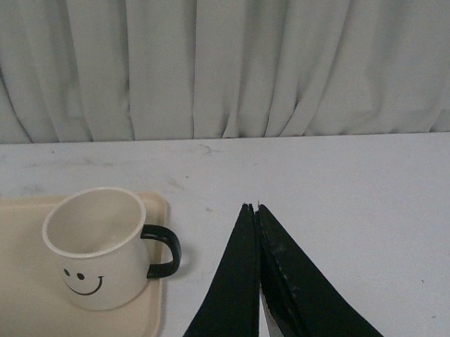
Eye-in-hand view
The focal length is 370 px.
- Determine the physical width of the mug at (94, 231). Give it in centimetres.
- 9.2 cm.
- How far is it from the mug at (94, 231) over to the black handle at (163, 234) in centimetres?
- 10.6 cm.
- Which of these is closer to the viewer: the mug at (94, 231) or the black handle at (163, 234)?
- The black handle.
